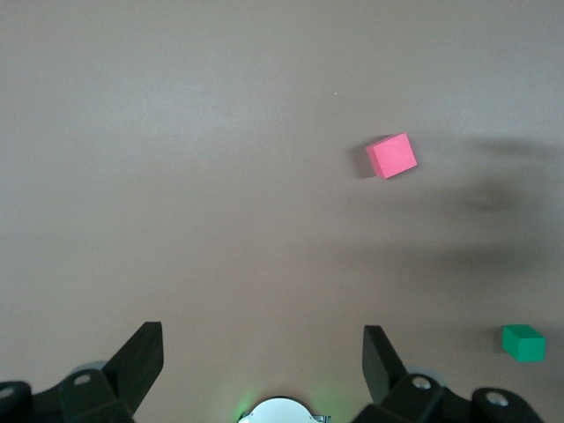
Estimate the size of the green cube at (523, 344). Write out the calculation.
Actual span ~ 7.1 cm
Opposite edges: (523, 324), (523, 361)
Span in the image = 361 - 324 = 37 px
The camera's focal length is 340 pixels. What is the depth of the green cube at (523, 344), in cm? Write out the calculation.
Depth = focal length * actual span / span in the image = 340 * 7.1 / 37 = 65.2 cm
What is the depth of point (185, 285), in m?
0.691
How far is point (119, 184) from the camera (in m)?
0.654
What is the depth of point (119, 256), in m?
0.682
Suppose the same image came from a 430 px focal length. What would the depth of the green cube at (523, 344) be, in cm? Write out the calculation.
Depth = focal length * actual span / span in the image = 430 * 7.1 / 37 = 82.5 cm
